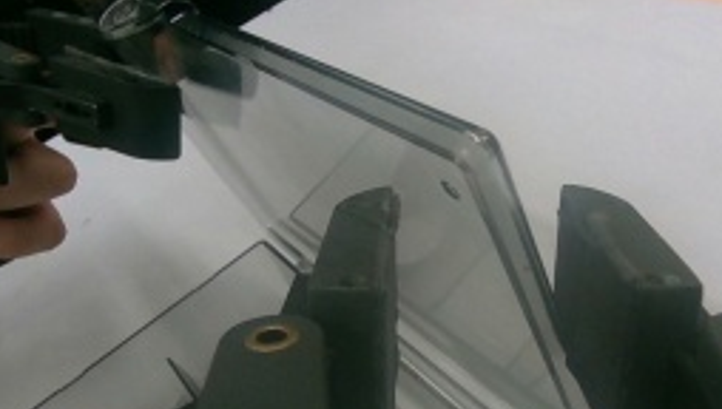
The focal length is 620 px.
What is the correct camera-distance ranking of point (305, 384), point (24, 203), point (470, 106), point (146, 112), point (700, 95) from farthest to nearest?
1. point (470, 106)
2. point (700, 95)
3. point (24, 203)
4. point (146, 112)
5. point (305, 384)

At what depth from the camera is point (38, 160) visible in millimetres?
267

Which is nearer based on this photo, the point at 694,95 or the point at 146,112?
the point at 146,112

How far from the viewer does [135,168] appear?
451 mm

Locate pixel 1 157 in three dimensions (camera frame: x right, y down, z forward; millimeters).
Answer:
(-119, -15, 222)

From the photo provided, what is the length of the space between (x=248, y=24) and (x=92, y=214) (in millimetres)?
244

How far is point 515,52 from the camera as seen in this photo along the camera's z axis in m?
0.406

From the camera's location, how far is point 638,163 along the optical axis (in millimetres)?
292

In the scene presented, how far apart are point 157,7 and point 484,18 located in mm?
299

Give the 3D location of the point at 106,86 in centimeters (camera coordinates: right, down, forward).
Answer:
(-7.2, -3.3, 18.9)

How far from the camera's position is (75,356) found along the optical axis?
0.326 metres

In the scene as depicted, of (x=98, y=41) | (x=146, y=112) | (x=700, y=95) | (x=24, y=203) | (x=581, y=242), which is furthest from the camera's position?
(x=700, y=95)

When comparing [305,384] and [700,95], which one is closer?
[305,384]

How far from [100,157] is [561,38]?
1.116ft

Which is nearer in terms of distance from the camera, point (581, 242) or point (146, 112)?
point (581, 242)

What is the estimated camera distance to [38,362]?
33.3 centimetres

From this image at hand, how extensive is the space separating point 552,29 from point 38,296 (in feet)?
1.182

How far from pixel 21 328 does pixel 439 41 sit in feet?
1.047

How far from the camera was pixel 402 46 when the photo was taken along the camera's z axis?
0.462 m

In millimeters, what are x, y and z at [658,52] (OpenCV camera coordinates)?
(177, -91, 354)

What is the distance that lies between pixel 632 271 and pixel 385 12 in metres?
0.472

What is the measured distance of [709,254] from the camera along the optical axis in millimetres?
239

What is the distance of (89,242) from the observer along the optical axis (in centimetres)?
40.0
